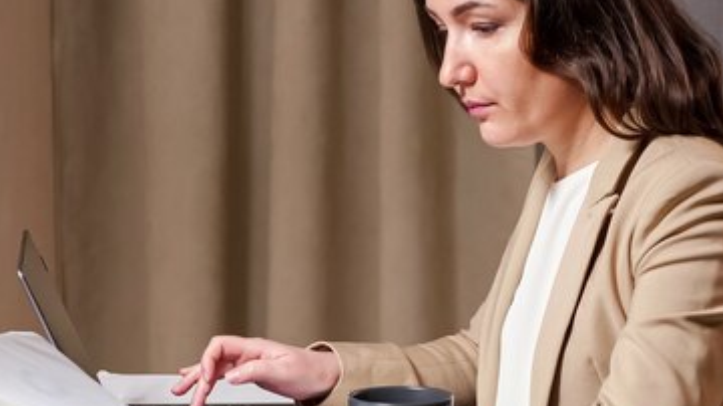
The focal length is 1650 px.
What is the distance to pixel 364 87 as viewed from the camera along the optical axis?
2.94 metres

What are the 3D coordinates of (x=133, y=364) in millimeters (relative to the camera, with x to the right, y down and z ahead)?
(-421, 299, 3055)

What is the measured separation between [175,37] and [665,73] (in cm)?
153

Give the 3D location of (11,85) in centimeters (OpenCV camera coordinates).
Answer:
(-59, -20, 281)

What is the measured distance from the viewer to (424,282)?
9.53ft

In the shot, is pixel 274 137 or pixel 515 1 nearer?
pixel 515 1

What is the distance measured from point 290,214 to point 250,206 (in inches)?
4.5

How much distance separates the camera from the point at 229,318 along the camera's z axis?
304cm

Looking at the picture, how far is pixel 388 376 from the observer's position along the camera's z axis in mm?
1785

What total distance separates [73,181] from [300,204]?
0.44m

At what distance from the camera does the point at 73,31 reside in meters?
3.01

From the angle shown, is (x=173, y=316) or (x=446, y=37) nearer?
(x=446, y=37)

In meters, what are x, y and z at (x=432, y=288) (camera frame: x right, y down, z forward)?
(0.13, 0.15, 2.92)

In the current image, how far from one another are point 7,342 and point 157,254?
1562 millimetres

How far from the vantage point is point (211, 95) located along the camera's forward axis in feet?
9.64

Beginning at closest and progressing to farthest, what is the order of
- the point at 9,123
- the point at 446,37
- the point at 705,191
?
the point at 705,191
the point at 446,37
the point at 9,123

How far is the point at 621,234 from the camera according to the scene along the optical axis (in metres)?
1.50

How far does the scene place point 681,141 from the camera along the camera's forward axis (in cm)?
154

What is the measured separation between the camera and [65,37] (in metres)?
3.02

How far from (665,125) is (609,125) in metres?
0.06

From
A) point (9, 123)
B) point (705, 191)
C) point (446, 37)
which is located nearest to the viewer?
point (705, 191)

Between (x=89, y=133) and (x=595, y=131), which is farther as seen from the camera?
(x=89, y=133)

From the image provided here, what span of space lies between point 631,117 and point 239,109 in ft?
4.99
